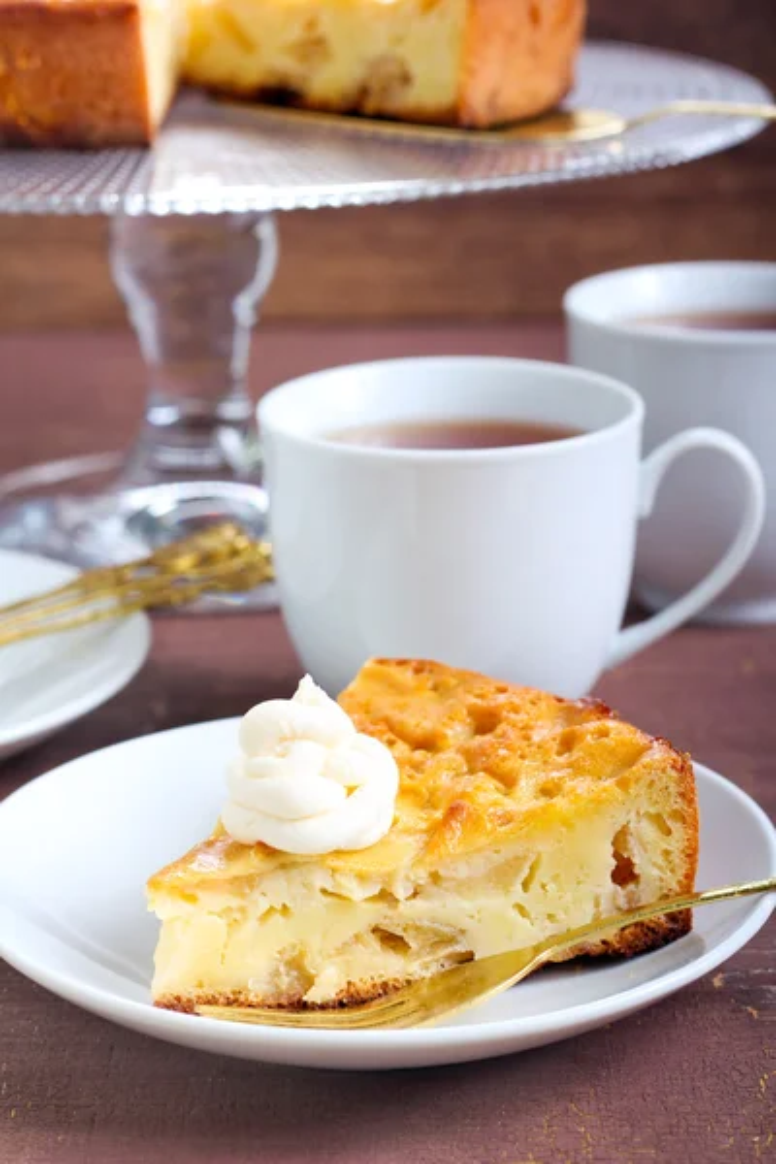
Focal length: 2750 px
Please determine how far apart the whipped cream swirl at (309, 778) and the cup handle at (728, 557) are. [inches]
about 7.1 in
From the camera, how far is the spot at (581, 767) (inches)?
about 20.5 in
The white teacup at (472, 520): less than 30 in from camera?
yes
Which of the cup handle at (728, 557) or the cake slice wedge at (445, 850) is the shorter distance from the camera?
the cake slice wedge
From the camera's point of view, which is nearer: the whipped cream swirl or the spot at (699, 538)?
the whipped cream swirl
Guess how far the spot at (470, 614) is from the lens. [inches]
about 23.7 in
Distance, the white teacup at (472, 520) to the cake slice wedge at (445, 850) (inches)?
about 4.4 in
